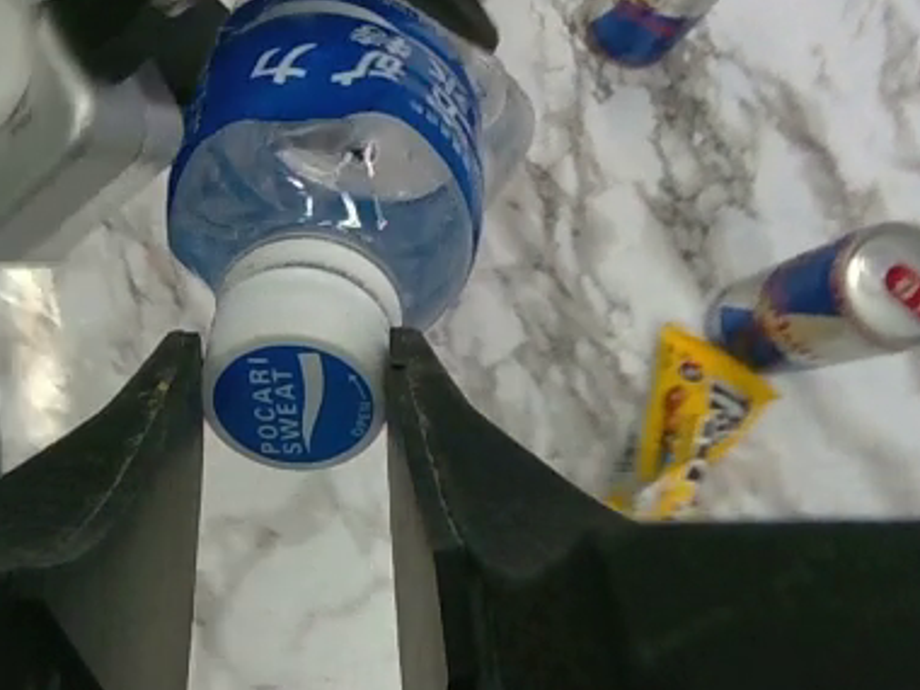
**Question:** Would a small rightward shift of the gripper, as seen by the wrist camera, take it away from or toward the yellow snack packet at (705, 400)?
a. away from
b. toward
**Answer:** b

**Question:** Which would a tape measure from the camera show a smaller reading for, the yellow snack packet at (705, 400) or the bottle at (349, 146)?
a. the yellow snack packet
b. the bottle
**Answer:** b

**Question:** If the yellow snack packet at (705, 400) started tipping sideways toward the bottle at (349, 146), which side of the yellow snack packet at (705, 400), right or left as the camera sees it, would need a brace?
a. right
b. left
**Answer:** b

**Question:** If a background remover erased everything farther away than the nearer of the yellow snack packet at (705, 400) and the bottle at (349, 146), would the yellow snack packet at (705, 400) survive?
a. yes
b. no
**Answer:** b

